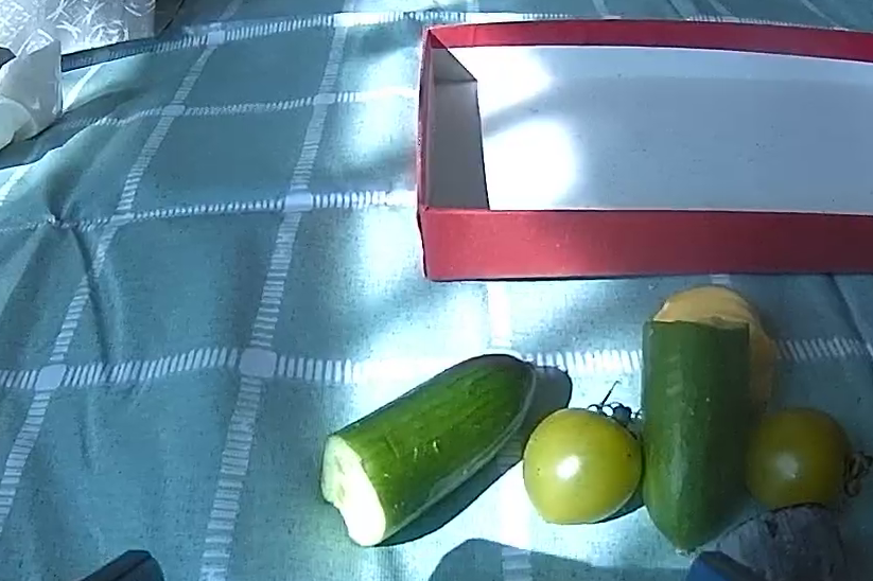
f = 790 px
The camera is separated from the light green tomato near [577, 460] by 22.0 centimeters.
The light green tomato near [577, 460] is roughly 3.4 centimeters across.
